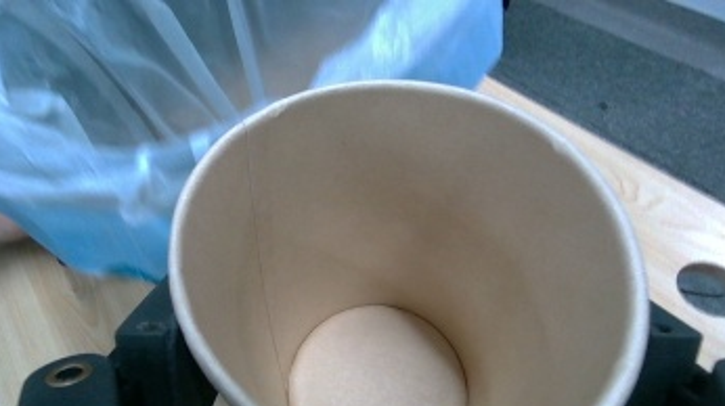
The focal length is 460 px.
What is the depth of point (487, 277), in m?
0.12
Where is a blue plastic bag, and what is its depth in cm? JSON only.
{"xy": [72, 76], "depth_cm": 26.1}
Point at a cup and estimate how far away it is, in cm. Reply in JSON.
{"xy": [409, 277], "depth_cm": 15.4}
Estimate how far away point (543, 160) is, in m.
0.09
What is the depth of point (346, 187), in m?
0.11
